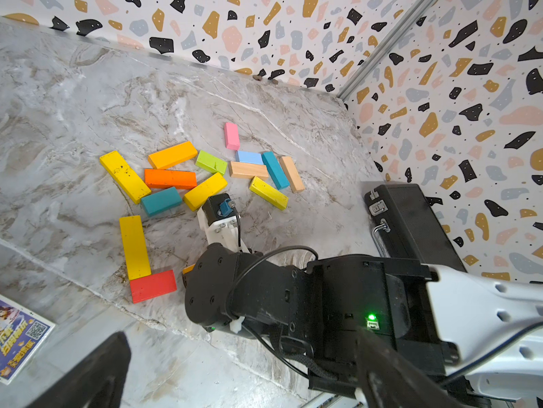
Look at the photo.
> Which is in closer range of the fingertips, the orange block at [160, 179] or the yellow bar at [137, 262]?
yellow bar
> What's the spacing between the jaw tips and the teal block at [160, 201], in centimeters? Digits only.
32.2
> Is the yellow block at [112, 160] beyond where the jaws end up after a 13 cm advance along their pointing direction?
Yes.
> Left or right: which way must the jaws travel to line up with the yellow block at [112, 160]?
left
